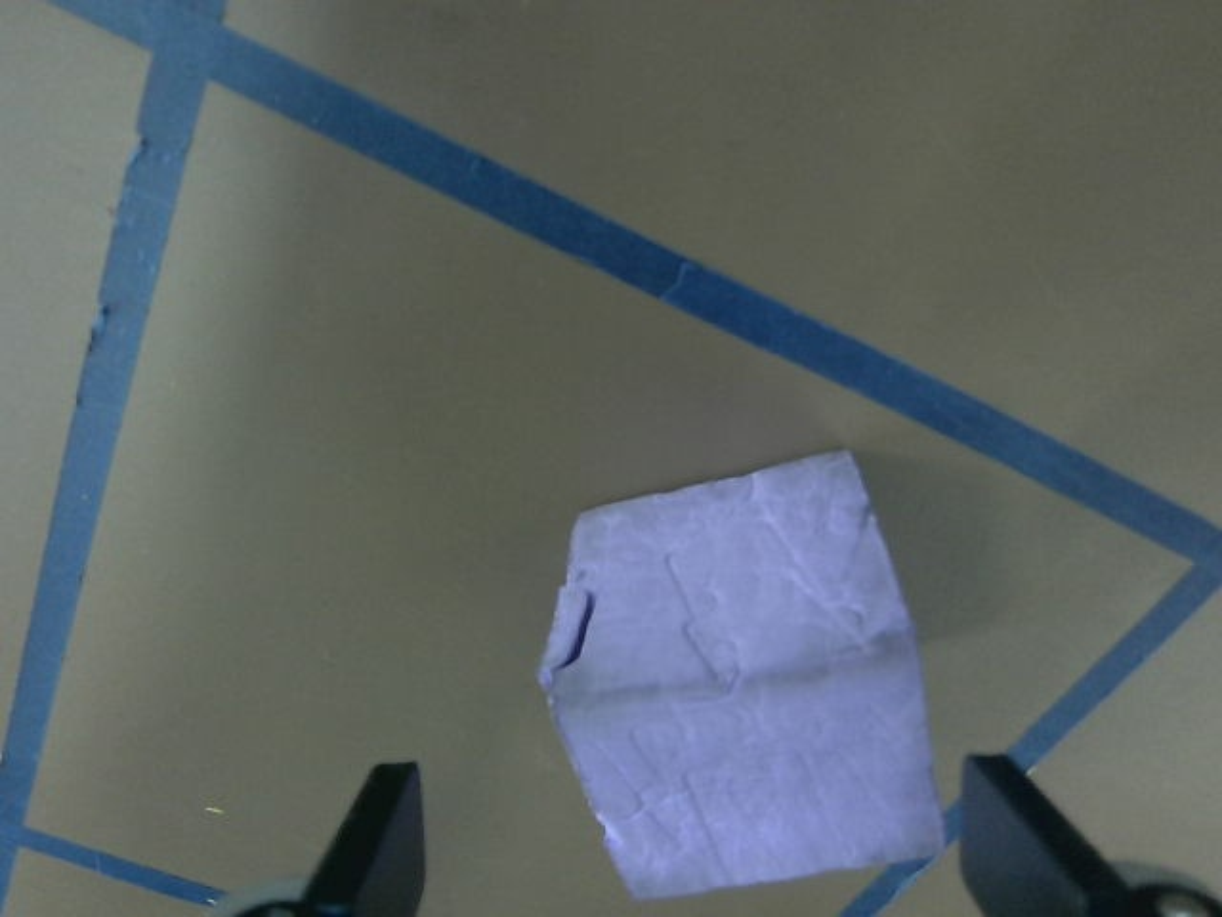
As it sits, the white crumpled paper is 6 cm tall.
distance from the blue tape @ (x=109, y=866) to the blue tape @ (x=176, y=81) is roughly 23 cm
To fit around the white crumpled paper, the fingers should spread 6 cm.
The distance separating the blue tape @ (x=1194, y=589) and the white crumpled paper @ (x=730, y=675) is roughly 13 cm.
